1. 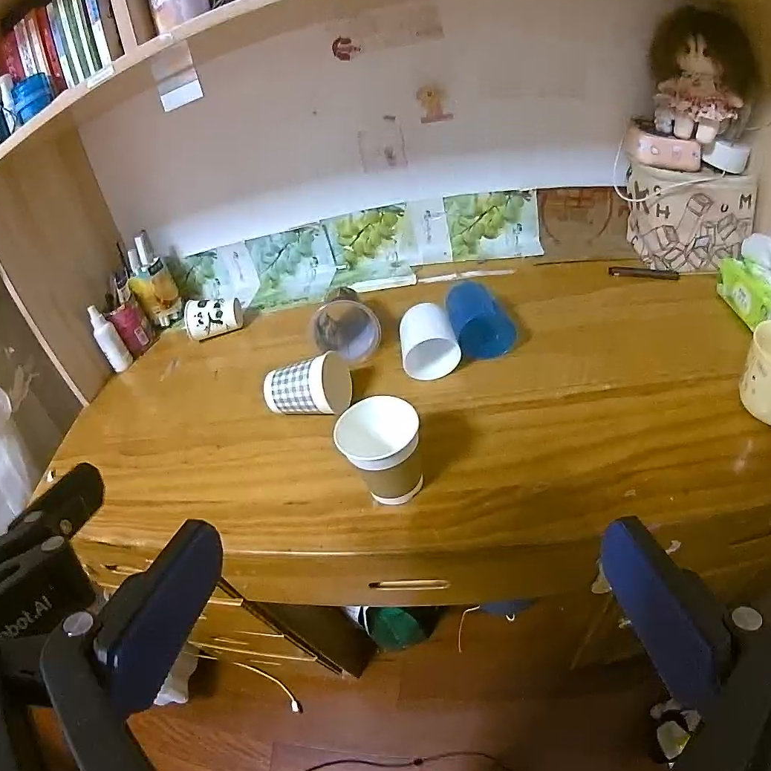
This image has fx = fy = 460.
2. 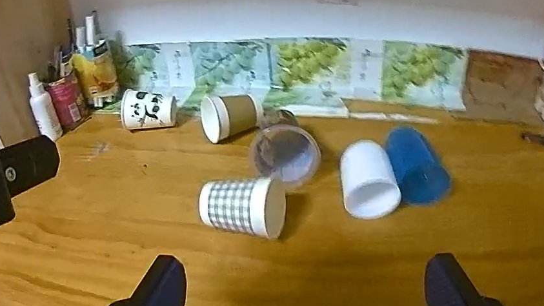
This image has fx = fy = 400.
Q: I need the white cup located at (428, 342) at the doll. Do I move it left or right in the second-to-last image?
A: Right.
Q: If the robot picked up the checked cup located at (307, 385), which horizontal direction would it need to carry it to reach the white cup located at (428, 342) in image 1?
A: Right.
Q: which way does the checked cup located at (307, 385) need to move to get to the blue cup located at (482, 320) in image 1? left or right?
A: Right.
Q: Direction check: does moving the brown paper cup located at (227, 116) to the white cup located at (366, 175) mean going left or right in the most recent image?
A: Right.
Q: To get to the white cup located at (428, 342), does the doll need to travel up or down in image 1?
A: Down.
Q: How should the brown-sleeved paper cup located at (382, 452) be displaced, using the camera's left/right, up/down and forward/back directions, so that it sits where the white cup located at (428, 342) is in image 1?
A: Right 4.1 cm / up 10.3 cm / forward 13.6 cm.
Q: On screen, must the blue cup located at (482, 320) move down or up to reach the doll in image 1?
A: Up.
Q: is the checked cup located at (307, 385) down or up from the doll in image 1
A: Down.
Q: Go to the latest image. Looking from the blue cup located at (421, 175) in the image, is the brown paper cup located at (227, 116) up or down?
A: Up.
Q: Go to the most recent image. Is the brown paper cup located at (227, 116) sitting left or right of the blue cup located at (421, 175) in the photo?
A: Left.
